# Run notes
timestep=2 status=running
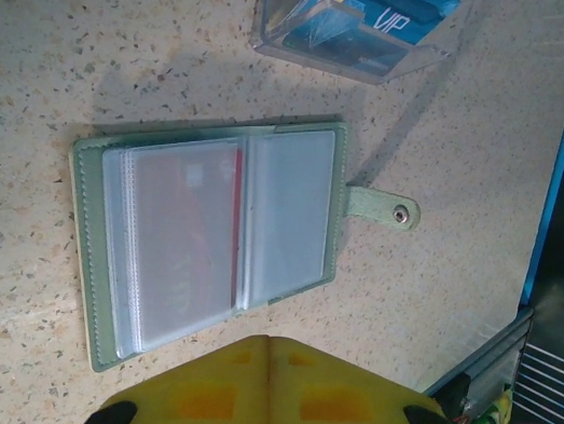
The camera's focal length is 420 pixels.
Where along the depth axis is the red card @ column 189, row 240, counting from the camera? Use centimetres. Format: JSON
{"estimate_cm": 19.1}

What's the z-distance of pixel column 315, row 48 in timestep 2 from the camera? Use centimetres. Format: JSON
{"estimate_cm": 20.8}

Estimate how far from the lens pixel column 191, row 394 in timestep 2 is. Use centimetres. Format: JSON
{"estimate_cm": 7.1}

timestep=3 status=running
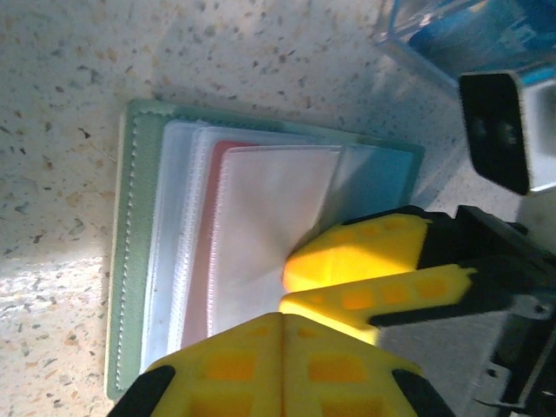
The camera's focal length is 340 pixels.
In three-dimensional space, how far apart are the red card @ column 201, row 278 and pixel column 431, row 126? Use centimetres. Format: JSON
{"estimate_cm": 15.6}

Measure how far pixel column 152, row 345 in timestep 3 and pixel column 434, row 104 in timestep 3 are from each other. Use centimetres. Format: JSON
{"estimate_cm": 18.8}

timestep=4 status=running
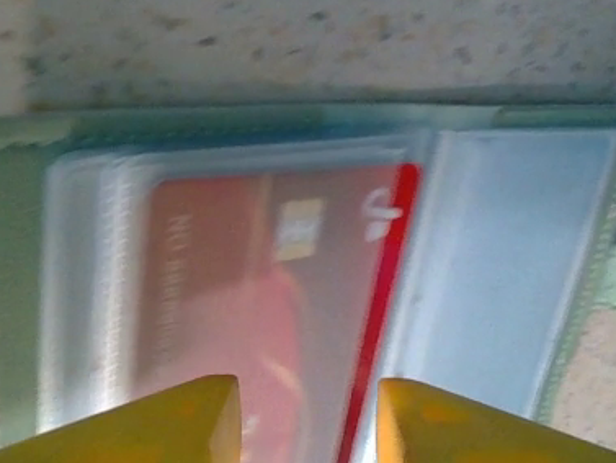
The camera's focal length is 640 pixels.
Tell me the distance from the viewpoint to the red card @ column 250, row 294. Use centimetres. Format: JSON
{"estimate_cm": 10.7}

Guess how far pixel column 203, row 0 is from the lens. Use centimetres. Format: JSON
{"estimate_cm": 9.2}

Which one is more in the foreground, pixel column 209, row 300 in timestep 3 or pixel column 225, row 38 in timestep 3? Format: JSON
{"estimate": "pixel column 225, row 38 in timestep 3"}

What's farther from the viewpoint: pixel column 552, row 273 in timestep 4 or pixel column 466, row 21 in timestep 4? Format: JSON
{"estimate": "pixel column 552, row 273 in timestep 4"}

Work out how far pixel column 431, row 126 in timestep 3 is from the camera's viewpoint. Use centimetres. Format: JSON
{"estimate_cm": 19.7}

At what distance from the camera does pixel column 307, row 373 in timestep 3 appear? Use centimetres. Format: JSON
{"estimate_cm": 6.3}

